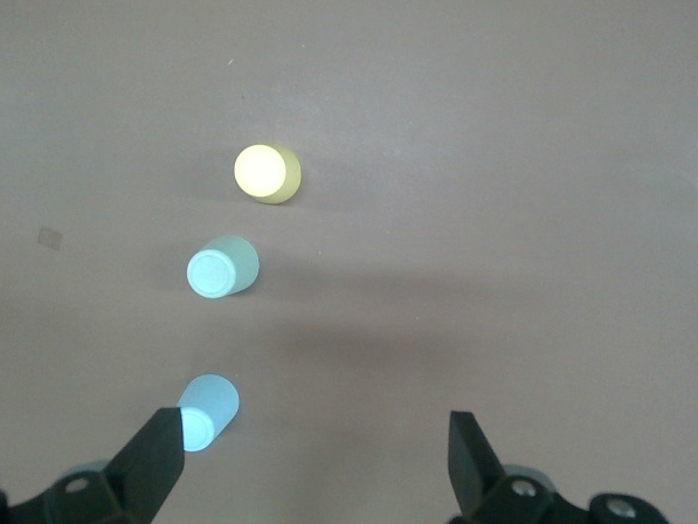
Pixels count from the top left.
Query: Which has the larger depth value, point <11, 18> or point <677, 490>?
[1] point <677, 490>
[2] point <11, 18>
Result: 1
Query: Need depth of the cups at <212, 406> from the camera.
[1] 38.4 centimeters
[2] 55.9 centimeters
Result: 2
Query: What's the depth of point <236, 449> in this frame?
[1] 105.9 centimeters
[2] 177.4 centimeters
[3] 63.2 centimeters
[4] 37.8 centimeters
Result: 3
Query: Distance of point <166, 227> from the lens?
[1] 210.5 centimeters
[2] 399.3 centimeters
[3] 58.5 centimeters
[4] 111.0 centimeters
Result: 3
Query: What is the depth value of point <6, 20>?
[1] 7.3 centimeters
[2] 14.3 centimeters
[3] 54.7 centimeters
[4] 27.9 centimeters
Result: 3
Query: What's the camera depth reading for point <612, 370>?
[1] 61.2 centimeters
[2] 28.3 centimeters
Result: 1
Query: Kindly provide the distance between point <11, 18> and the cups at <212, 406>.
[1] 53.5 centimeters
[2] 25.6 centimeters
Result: 1
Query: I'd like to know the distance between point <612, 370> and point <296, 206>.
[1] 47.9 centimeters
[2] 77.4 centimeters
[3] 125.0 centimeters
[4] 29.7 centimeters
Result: 1
